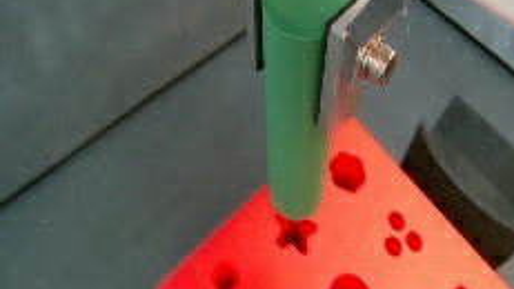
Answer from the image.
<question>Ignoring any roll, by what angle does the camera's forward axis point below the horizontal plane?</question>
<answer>About 54°</answer>
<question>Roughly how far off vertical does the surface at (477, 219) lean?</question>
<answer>About 2°</answer>
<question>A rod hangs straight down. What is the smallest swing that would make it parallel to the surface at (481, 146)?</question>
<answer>About 46°</answer>
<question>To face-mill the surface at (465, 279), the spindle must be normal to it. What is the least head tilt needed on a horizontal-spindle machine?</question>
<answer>About 88°</answer>
